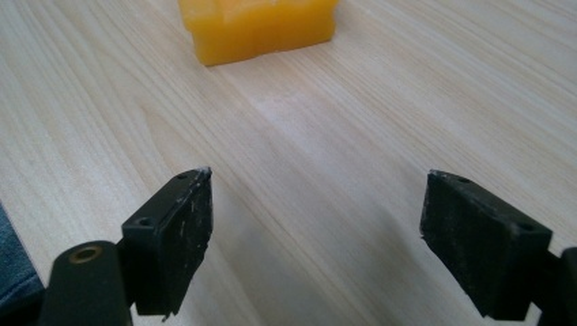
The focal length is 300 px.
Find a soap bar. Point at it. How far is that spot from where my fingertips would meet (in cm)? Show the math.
Where the fingertips would meet: pixel (311, 180), depth ~ 11.2 cm
Soap bar: pixel (241, 30), depth ~ 13.2 cm
Ahead = object depth - fingertip depth = 13.2 - 11.2 = 2.0 cm
Right of the fingertips ~ -3.0 cm
Down from the fingertips ~ -6.6 cm
Total distance = sqrt(ahead**2 + right**2 + down**2) = sqrt(2.0**2 + (-3.0)**2 + (-6.6)**2) = 7.5 cm
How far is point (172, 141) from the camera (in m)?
0.133
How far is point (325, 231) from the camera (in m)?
0.117
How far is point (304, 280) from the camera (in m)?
0.110
